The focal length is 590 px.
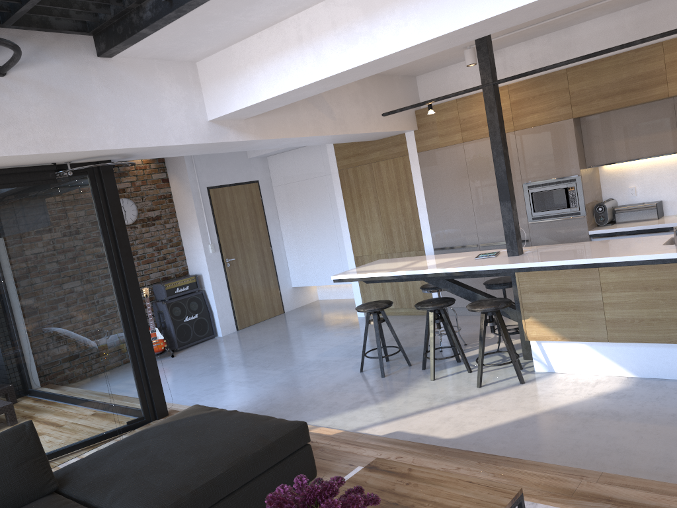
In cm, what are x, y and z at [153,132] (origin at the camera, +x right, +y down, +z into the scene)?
(-132, -93, 418)

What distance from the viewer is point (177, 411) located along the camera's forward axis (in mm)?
4739

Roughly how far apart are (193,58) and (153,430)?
2694 millimetres

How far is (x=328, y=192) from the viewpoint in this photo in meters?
8.60

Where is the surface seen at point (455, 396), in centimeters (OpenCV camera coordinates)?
(90, 103, 450)

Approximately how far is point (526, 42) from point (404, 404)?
3.93 m

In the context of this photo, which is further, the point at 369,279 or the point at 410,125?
the point at 410,125

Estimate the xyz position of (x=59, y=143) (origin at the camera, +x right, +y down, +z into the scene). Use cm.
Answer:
(-175, -75, 367)

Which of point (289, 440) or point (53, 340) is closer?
point (289, 440)

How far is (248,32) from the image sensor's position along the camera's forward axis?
3995mm

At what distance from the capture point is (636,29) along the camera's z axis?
537 cm

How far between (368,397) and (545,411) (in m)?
1.45

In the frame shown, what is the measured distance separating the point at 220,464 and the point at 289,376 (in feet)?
10.3

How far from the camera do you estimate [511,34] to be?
5585 mm

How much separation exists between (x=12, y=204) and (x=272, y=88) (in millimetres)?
2003

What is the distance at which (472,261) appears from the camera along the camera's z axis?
504 centimetres

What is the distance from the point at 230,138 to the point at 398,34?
1.84 metres

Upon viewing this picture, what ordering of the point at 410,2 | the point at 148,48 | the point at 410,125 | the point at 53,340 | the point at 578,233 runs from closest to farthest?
the point at 410,2 < the point at 148,48 < the point at 53,340 < the point at 578,233 < the point at 410,125

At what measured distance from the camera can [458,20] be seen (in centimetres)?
312

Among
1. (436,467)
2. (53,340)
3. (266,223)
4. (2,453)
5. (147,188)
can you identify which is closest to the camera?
(2,453)

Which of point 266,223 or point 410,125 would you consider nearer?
point 410,125

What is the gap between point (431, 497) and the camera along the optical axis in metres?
2.10

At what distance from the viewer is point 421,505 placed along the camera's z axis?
206 centimetres
